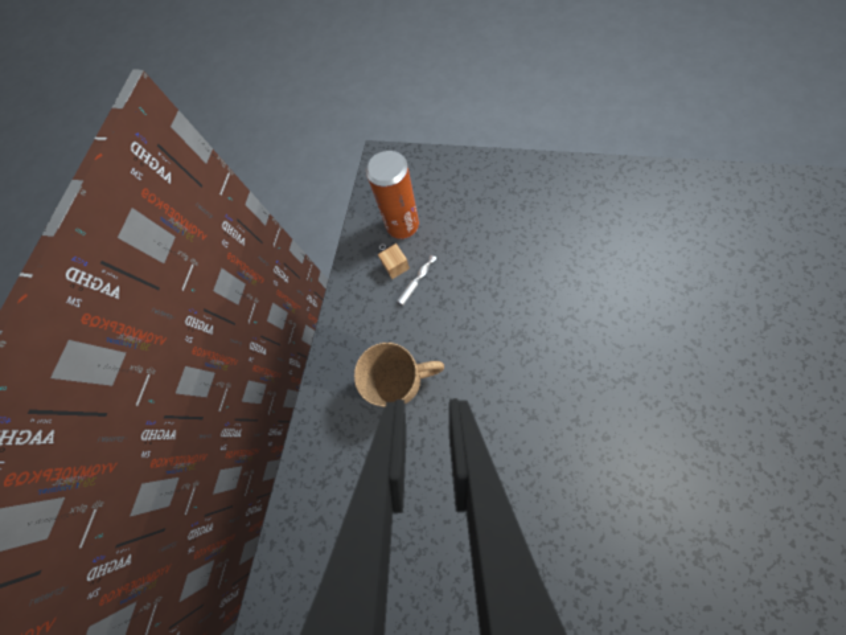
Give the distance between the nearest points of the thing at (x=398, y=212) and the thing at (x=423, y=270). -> 4.7 centimetres
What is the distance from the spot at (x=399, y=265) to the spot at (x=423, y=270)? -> 3.8 centimetres
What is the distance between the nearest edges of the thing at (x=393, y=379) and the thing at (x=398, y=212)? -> 18.6 centimetres
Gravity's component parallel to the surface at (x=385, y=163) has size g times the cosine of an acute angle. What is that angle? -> 90°
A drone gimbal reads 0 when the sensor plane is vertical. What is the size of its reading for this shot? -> 71°
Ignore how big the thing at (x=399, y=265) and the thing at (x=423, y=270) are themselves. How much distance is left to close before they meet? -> 1.6 centimetres
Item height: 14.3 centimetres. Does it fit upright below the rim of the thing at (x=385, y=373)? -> Nope
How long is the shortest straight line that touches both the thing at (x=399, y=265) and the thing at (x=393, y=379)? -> 12.2 centimetres
